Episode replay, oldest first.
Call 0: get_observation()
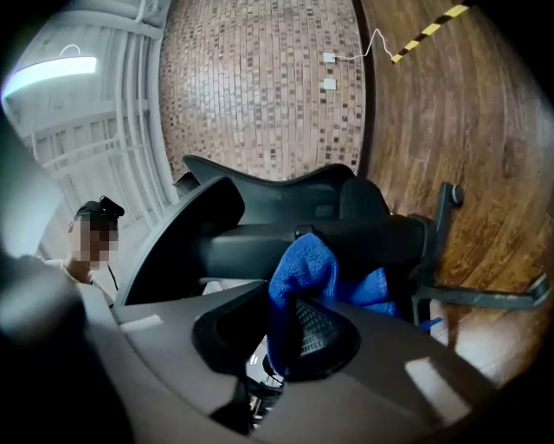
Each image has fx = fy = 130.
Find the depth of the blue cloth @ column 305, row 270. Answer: 9.5 centimetres
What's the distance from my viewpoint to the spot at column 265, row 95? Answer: 88.9 centimetres
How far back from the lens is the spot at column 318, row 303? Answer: 7.6 centimetres
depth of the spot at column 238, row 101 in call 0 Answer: 94.9 centimetres
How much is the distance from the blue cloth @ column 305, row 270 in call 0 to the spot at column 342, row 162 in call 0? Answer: 120.6 centimetres
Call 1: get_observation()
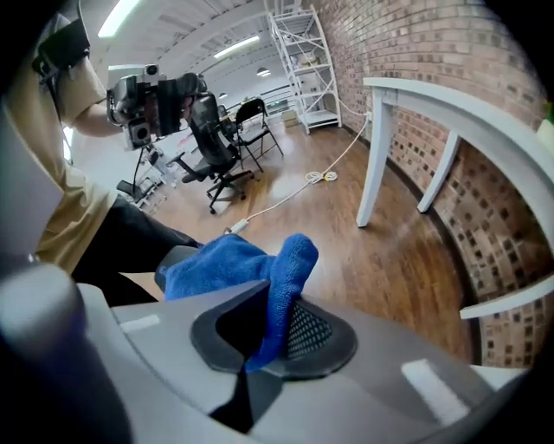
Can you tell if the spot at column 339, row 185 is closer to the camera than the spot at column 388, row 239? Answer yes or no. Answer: No
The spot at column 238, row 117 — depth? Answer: 111.3 centimetres
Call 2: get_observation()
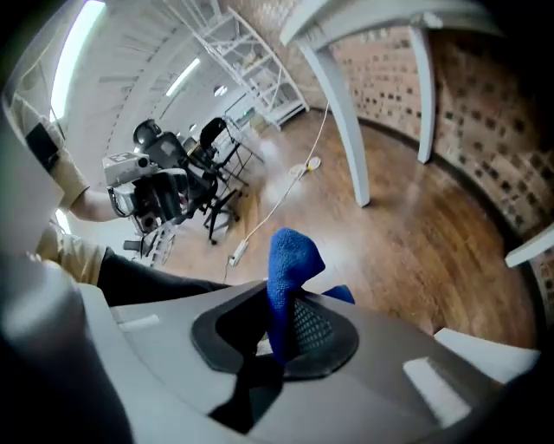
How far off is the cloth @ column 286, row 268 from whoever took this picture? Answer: 9.0 centimetres
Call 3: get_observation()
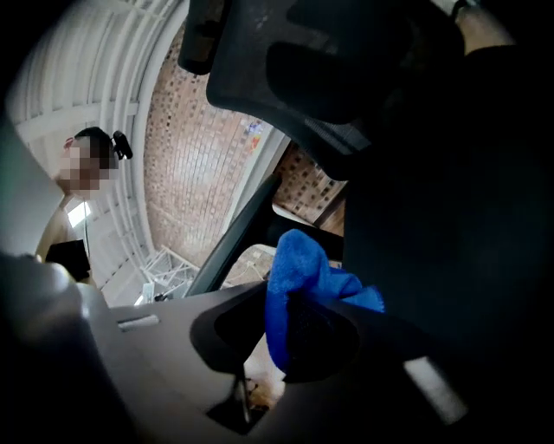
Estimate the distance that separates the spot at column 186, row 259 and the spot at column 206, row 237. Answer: 104.5 centimetres
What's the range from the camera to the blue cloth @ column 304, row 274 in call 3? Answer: 9.3 centimetres
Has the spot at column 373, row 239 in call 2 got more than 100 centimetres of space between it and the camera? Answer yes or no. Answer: No
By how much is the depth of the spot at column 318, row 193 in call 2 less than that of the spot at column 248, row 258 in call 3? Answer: 90.1 centimetres
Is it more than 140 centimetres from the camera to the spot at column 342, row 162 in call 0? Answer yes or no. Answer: No
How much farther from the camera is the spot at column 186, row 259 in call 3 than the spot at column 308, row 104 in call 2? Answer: 51.4 centimetres
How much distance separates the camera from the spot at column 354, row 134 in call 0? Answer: 89.0 centimetres
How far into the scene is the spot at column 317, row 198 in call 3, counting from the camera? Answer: 117.6 centimetres
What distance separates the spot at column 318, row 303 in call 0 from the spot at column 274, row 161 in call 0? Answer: 124.6 centimetres
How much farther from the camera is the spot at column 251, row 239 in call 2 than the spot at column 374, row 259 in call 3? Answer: 89.4 centimetres
